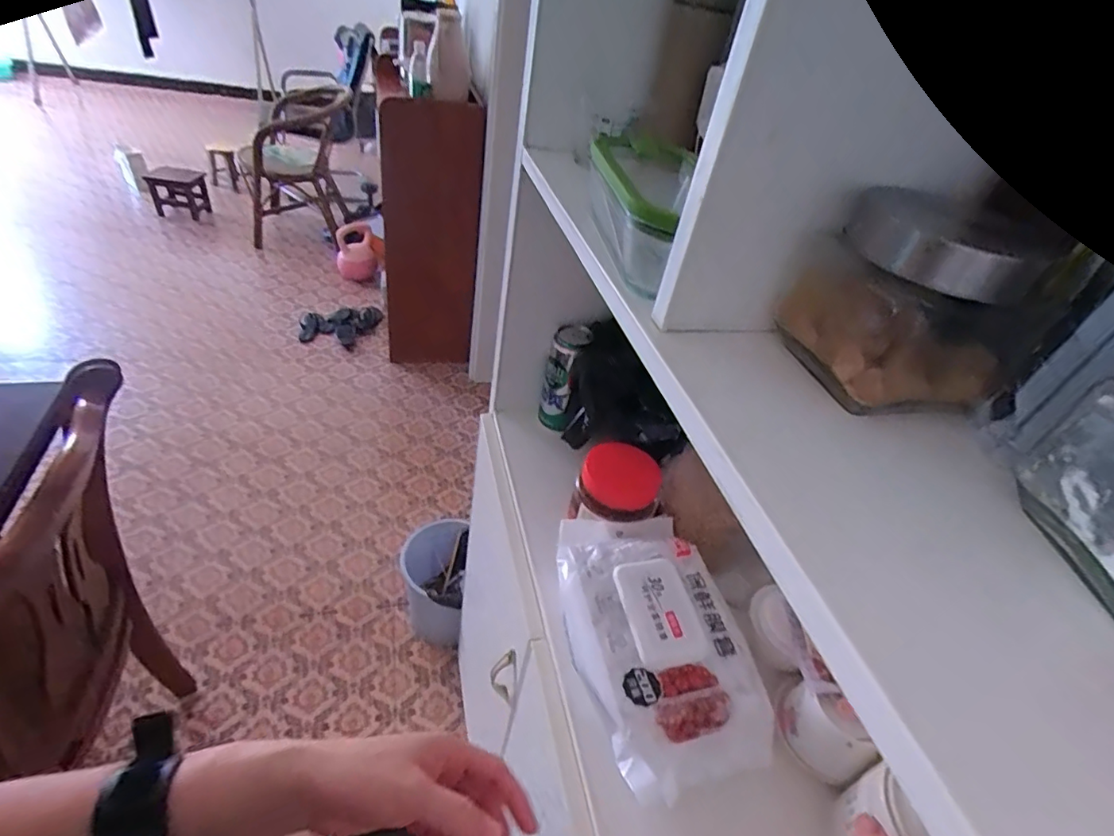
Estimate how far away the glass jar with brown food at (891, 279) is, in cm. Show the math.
Edges: (775, 316), (1051, 316)
True span ≈ 15.6 cm
Span in the image = 1051 - 775 = 276 px
Focal length ≈ 550 px
Distance from the camera = focal length * true span / span in the image = 550 * 15.6 / 276 = 31.1 cm
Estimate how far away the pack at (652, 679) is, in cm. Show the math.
Edges: (600, 520), (711, 782)
True span ≈ 29.4 cm
Span in the image = sqrt((711 - 600)^2 + (782 - 520)^2) = 285 px
Distance from the camera = focal length * true span / span in the image = 550 * 29.4 / 285 = 56.7 cm
